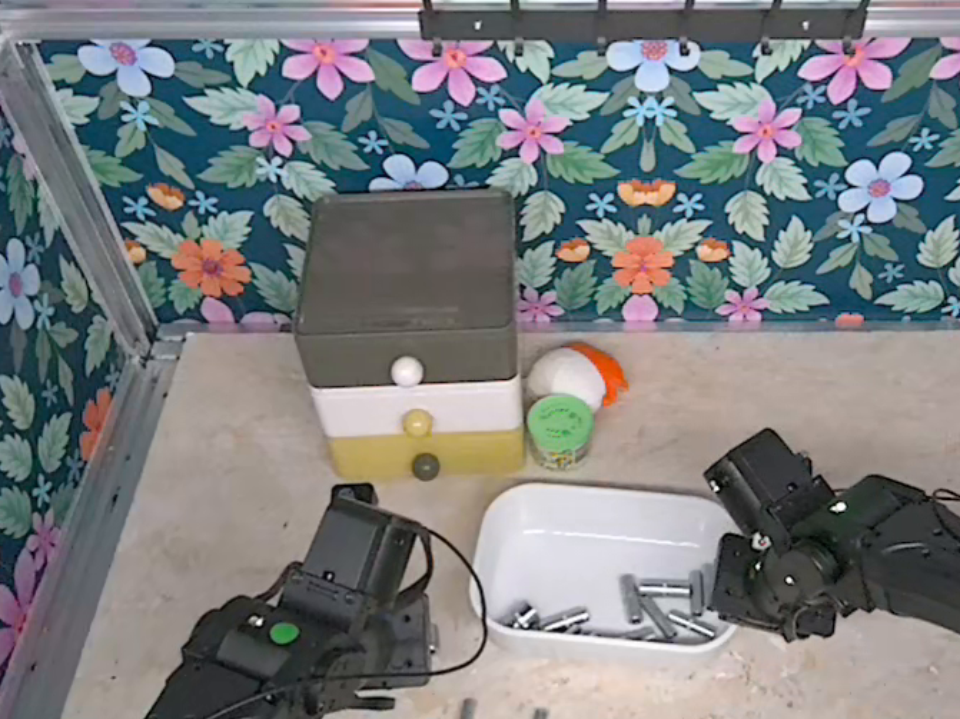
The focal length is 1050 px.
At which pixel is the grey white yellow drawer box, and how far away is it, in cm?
(408, 325), 94.2 cm
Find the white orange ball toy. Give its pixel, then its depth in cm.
(580, 370), 112.7 cm
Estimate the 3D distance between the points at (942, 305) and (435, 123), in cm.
62.6
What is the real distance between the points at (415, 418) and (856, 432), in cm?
48.2
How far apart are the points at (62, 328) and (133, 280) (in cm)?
11.3
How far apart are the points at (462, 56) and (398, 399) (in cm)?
33.5
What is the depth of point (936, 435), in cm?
114.0
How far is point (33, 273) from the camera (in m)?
1.063
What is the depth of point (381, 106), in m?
1.040
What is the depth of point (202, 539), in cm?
105.4
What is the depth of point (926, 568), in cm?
60.9
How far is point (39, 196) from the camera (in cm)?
107.1
